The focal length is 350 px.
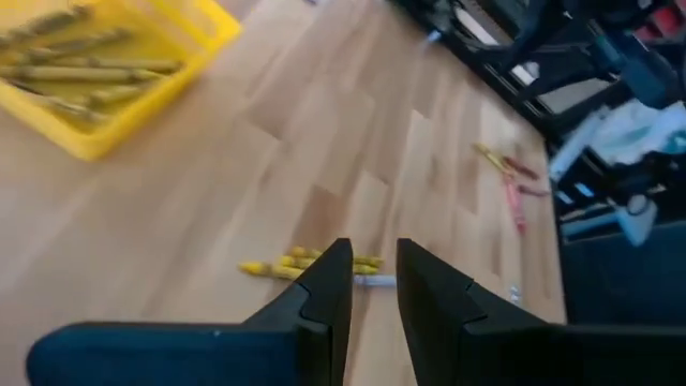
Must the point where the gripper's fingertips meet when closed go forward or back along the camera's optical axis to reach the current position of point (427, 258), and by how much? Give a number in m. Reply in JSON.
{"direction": "back", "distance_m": 0.021}

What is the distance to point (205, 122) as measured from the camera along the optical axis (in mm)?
285

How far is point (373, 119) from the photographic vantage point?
408 mm

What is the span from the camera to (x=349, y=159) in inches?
14.22

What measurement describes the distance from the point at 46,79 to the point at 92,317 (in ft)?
0.51

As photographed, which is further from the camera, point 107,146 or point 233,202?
point 233,202

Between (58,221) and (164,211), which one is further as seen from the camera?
(164,211)

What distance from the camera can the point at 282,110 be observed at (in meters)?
0.34

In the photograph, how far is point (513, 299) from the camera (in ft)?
1.38

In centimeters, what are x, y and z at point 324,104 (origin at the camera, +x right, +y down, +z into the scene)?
(-2.2, -9.8, 37.3)

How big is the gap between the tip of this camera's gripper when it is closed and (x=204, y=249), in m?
0.18

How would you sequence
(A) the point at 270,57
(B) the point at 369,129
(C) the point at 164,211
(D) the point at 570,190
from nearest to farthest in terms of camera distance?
(C) the point at 164,211, (A) the point at 270,57, (B) the point at 369,129, (D) the point at 570,190

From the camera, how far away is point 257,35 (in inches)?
14.04

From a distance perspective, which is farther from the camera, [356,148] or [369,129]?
[369,129]

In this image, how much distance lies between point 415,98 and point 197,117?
299 mm

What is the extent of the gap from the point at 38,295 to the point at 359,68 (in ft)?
1.23

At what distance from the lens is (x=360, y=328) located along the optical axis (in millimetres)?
291

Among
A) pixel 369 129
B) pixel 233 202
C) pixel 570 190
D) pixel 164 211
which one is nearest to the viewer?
pixel 164 211

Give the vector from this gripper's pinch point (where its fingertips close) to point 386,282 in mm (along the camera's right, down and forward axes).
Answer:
(28, 61, 210)

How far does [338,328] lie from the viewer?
63 mm

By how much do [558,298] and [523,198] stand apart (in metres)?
0.15

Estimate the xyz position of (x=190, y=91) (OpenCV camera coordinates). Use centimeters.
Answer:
(-12.9, -8.7, 28.8)

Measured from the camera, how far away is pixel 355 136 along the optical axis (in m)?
0.38

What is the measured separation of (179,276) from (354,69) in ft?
1.02

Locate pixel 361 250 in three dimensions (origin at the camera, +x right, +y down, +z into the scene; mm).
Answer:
(15, 51, 324)

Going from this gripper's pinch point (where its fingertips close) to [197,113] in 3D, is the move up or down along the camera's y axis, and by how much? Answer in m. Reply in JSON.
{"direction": "up", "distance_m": 0.087}

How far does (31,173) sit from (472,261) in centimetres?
40.4
